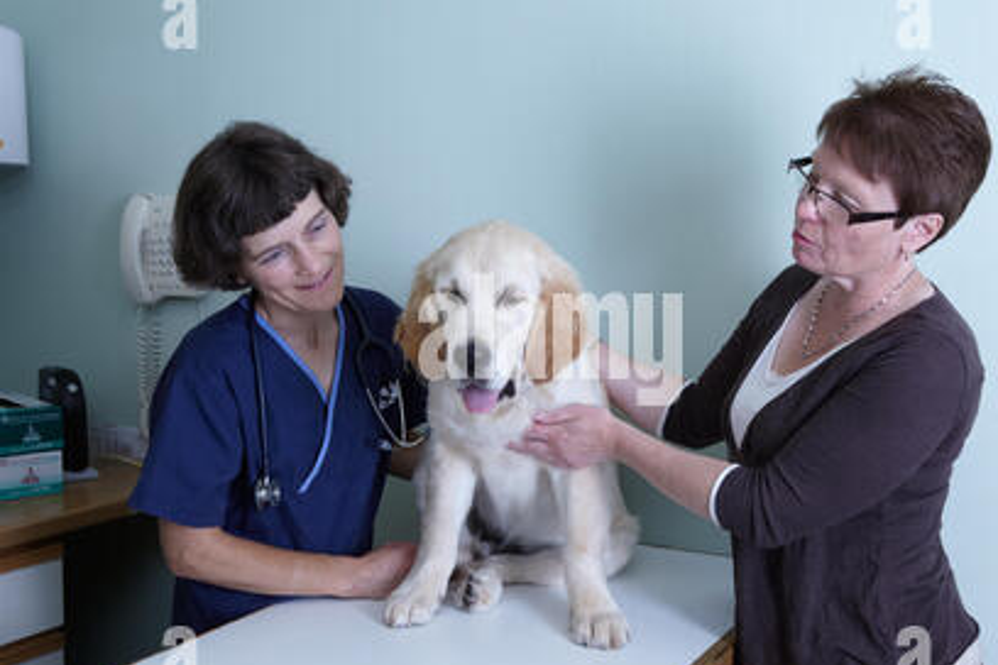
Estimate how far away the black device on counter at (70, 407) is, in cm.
209.0
